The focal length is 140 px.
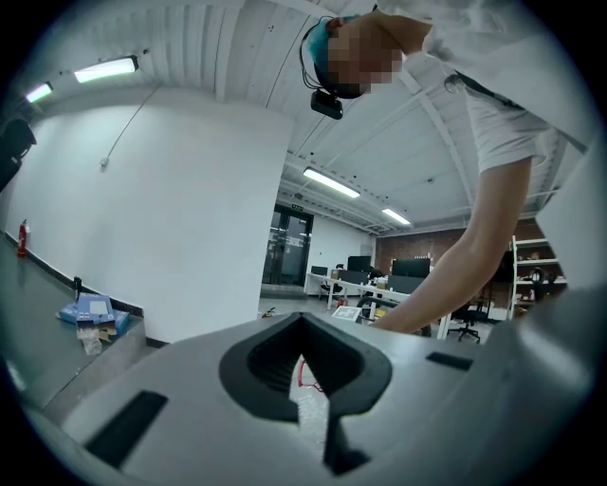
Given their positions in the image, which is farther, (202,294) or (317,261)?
(317,261)

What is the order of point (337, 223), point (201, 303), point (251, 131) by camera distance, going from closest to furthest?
point (201, 303), point (251, 131), point (337, 223)

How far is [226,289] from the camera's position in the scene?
1125 millimetres

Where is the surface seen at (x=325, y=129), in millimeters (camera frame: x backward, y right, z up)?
(-1681, 307, 1594)

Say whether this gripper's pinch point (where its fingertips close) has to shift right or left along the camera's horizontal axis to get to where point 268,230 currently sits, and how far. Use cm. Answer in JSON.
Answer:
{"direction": "left", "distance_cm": 34.9}

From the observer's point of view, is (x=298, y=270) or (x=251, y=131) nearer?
(x=251, y=131)

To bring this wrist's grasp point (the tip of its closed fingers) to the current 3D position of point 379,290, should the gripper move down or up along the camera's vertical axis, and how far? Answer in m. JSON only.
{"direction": "down", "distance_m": 0.698}

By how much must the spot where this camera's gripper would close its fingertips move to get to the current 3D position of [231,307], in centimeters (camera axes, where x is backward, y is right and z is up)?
(-102.0, -64.4, -51.0)

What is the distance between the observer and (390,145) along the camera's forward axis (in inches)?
66.48

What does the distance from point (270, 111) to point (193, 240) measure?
175.0cm

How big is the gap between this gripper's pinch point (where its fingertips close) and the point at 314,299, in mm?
4286

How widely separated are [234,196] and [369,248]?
210.30 inches

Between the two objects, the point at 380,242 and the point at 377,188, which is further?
the point at 380,242

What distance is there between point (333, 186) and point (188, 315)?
2.565 m

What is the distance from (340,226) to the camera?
495.9 centimetres

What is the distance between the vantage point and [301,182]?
3127 millimetres

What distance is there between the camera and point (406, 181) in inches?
92.97

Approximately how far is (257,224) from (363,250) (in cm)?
479.5

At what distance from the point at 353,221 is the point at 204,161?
4.468 m

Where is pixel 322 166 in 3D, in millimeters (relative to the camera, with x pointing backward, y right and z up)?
(-2502, 361, 1454)

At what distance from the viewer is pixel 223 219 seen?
1151 mm

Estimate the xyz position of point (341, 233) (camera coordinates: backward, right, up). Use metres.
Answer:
(-4.963, 1.350, 0.370)

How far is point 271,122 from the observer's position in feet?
4.595

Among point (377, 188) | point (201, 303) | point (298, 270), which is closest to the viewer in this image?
point (201, 303)

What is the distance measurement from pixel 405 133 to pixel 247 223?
2.293 metres

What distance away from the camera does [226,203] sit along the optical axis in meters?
1.166

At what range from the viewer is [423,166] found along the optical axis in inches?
72.63
